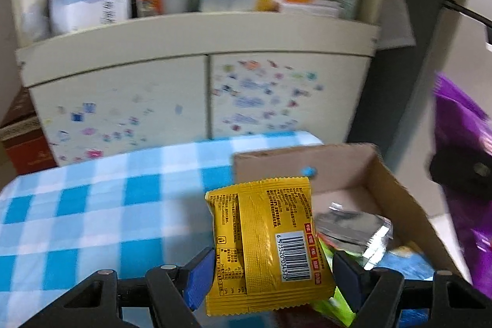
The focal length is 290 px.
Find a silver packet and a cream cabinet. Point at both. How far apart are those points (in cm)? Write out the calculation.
Silver packet: pixel (356, 232), depth ≈ 28.3 cm
Cream cabinet: pixel (190, 91), depth ≈ 37.9 cm
Difference in the image plane ≈ 26.8 cm
Depth difference = 37.9 − 28.3 = 9.6 cm
Distance = √(difference in the image plane² + depth difference²) = √(26.8² + 9.6²) = 28.5 cm
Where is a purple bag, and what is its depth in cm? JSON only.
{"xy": [478, 234], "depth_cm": 10.5}
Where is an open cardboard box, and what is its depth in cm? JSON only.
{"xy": [397, 189], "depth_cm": 33.1}
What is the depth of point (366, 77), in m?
0.54
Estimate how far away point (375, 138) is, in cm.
56.1
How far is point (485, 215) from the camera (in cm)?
10.3
